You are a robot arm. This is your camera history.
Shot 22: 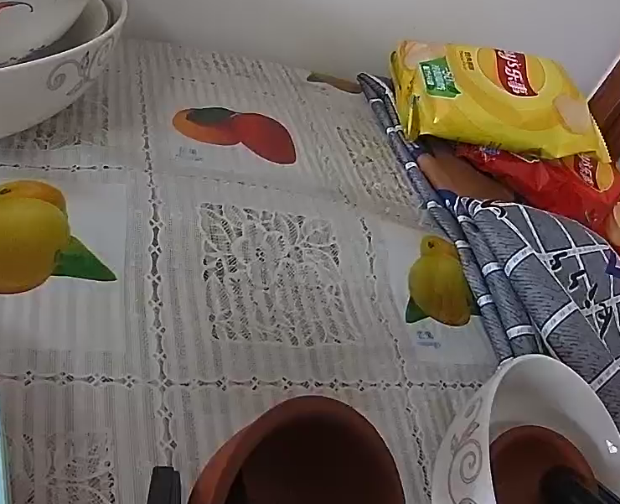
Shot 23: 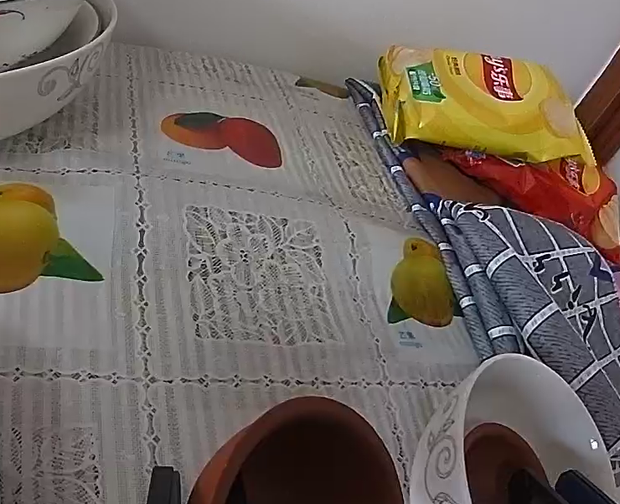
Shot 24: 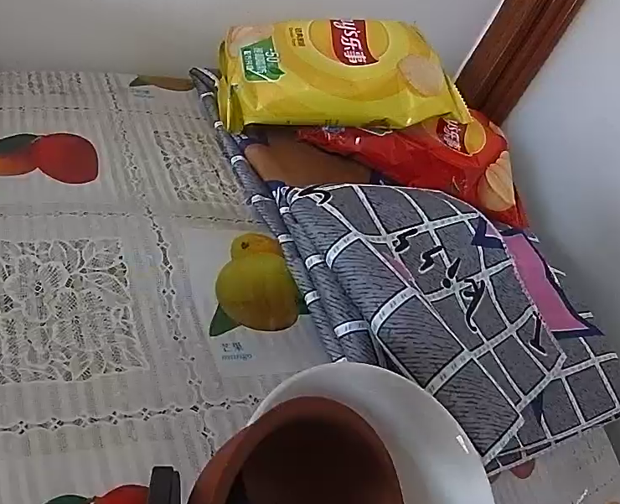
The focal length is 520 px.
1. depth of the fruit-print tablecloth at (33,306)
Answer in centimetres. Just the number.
21.8
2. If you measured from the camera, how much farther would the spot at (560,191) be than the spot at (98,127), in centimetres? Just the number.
22.5
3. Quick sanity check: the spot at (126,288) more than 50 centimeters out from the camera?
no
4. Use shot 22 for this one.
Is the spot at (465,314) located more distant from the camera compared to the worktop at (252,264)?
yes
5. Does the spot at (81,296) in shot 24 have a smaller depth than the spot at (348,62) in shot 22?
yes
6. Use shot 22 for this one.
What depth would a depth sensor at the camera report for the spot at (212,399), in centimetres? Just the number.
20.3
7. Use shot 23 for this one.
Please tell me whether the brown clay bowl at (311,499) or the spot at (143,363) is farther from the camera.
spot at (143,363)
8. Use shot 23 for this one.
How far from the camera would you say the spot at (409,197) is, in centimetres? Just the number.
38.2
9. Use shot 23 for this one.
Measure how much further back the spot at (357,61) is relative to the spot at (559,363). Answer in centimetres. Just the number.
21.6
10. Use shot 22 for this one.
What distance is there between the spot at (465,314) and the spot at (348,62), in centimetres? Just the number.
27.0
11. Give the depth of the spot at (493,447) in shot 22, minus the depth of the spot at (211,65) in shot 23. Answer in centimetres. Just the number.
-20.4
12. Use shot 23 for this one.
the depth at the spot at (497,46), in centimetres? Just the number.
51.2
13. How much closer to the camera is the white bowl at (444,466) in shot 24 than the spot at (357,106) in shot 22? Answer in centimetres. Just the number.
22.8
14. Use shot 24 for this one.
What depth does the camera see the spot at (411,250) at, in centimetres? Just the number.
32.1
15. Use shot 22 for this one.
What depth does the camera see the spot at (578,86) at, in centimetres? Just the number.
57.9
